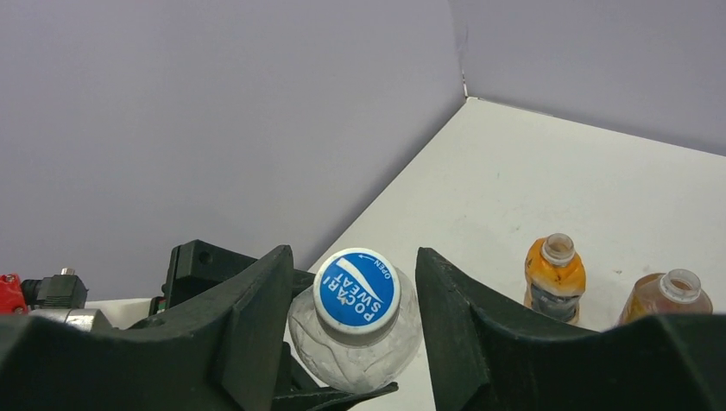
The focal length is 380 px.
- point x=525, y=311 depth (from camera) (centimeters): 8.4
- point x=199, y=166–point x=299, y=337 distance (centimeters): 42.6
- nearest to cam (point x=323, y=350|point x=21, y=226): point x=323, y=350
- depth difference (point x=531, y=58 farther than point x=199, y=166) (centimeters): 20.1
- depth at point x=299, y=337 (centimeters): 17.4
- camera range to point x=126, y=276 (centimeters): 51.9
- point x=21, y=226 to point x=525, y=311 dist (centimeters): 53.7
